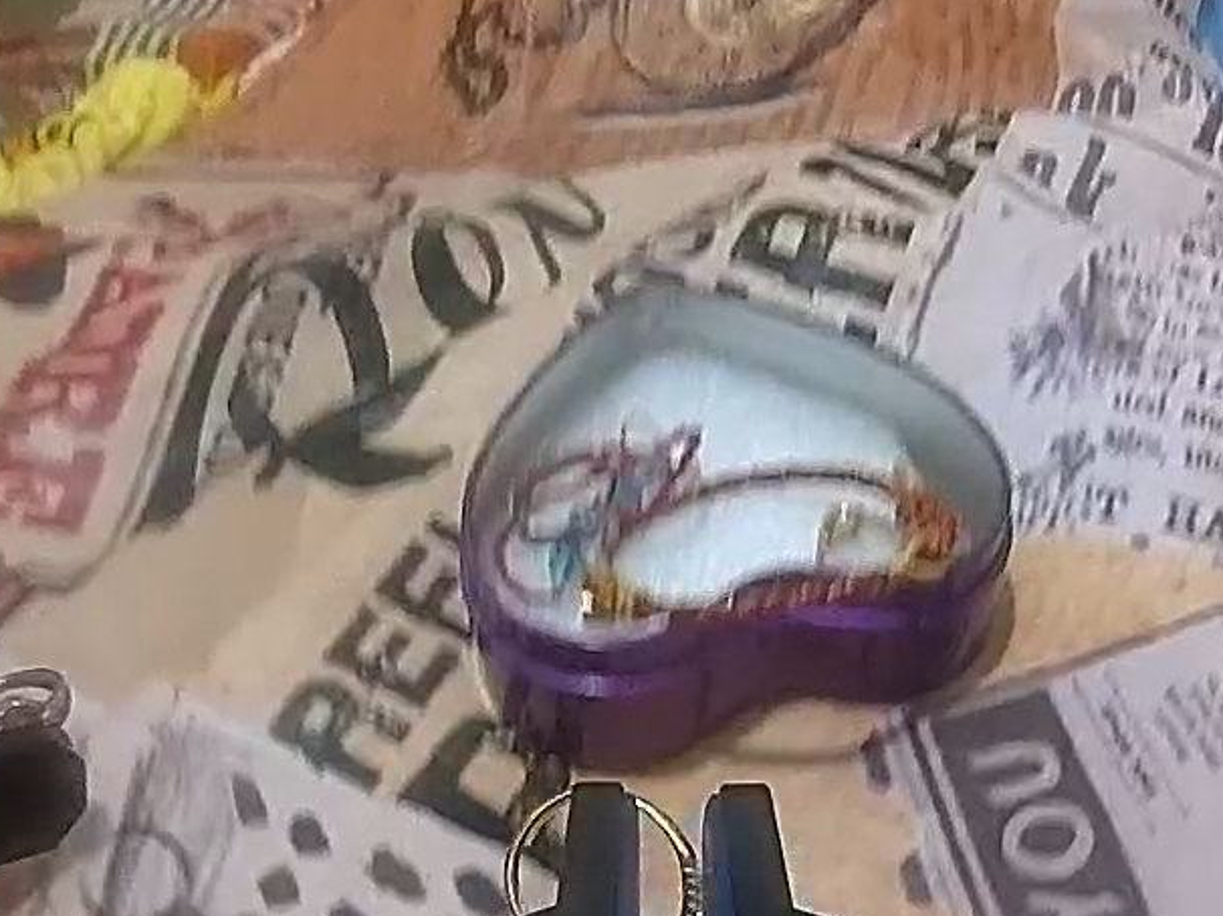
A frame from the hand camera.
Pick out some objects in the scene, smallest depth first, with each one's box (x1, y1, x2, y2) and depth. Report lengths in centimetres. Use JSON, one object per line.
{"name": "beaded bracelet", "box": [496, 426, 963, 623], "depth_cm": 22.9}
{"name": "purple heart-shaped tin", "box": [462, 282, 1011, 773], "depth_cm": 23.0}

